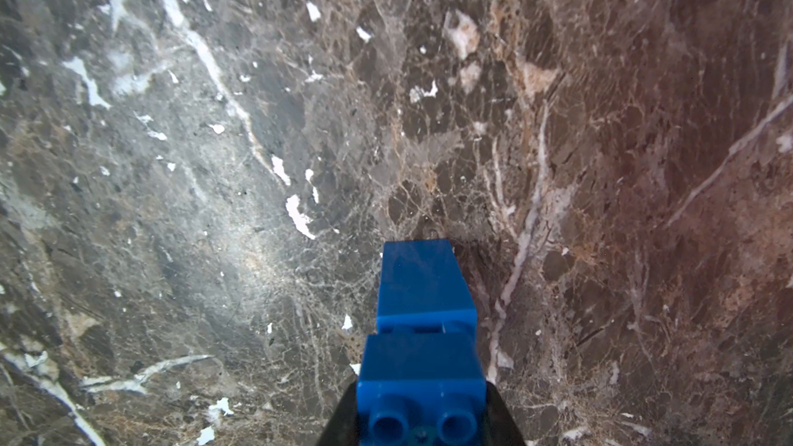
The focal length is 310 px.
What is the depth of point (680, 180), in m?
0.150
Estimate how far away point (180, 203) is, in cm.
14.0
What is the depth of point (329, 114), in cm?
13.2
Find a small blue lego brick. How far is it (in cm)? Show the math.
Pixel: (425, 300)
Edges: (380, 283), (468, 289)
Span in pixels = √((468 − 380)² + (289 − 283)²) = 88 px
True span ≈ 3.2 cm
Depth = focal length × true span ÷ span in pixels = 310 × 3.2 ÷ 88 = 11.3 cm
